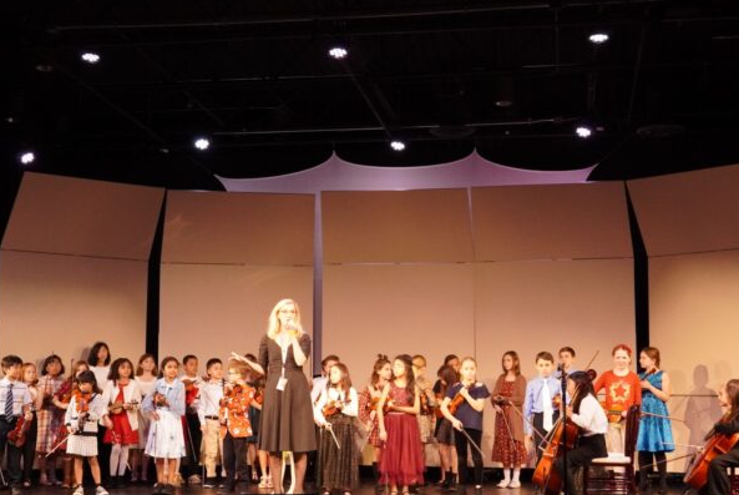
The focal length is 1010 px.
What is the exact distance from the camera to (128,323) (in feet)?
44.8

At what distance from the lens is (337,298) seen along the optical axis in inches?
541

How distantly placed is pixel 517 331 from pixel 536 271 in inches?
32.4

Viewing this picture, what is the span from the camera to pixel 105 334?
43.7 ft

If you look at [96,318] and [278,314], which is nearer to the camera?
[278,314]

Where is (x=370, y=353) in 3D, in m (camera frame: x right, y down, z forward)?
(0.02, 1.42, 13.54)

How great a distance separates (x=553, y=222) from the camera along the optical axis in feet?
43.3

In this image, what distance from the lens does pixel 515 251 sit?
13.4 meters

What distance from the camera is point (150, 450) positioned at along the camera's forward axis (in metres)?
10.6

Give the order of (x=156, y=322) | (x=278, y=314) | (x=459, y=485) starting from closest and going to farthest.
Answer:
(x=278, y=314), (x=459, y=485), (x=156, y=322)

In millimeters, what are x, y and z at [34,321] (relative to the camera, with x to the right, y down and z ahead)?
(-4250, 932, 12761)

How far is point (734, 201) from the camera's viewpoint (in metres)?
12.2

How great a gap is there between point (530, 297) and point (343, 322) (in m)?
2.52

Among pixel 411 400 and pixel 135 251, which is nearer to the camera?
pixel 411 400

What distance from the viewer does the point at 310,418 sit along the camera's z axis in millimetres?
7831

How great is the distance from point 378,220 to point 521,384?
3097 mm

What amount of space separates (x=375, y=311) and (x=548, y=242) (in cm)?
247

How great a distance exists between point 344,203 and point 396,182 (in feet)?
2.96

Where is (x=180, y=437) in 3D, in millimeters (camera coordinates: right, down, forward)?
(-1994, 1994, 10629)

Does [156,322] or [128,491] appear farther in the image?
[156,322]

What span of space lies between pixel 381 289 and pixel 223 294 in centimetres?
216

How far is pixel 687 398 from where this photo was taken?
12444 millimetres

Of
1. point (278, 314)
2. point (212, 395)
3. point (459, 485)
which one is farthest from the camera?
point (212, 395)
